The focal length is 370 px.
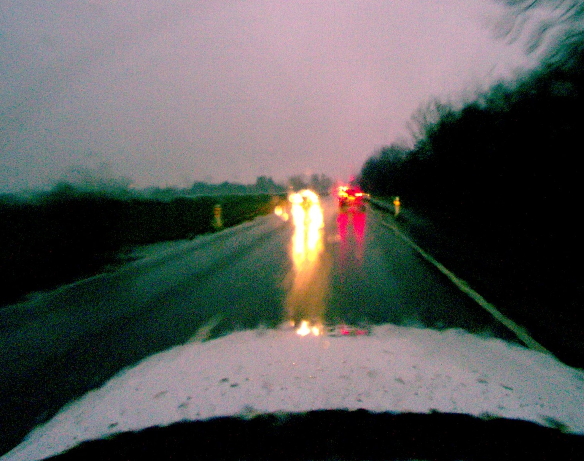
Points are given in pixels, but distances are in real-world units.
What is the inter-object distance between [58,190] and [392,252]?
12.9 meters

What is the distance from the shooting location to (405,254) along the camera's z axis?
828 cm

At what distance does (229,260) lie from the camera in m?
8.69

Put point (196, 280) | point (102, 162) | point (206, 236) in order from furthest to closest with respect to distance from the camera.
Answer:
point (102, 162)
point (206, 236)
point (196, 280)

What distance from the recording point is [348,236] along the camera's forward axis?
24371mm

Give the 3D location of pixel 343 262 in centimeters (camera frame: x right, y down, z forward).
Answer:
(108, 64, 750)

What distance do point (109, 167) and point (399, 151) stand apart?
104 ft

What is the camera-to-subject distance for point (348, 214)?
24491mm

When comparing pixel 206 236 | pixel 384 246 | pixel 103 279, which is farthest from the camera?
pixel 206 236

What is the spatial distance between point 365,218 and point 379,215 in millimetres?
4394

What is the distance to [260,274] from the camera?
6.84m

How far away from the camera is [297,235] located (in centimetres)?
1263

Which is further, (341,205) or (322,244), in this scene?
(341,205)

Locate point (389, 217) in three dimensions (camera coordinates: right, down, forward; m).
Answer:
(5.28, -0.65, 19.29)

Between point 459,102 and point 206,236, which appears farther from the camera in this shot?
point 459,102

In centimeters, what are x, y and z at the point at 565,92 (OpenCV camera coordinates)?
(848, -415, 1005)

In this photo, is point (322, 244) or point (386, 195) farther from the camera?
point (386, 195)

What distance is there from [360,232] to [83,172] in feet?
51.2

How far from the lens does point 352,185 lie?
24120 mm

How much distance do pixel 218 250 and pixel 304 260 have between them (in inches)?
395

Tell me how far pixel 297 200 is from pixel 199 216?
9.84 meters

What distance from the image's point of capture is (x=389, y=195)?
19.8m

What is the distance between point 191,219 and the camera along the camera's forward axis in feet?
120
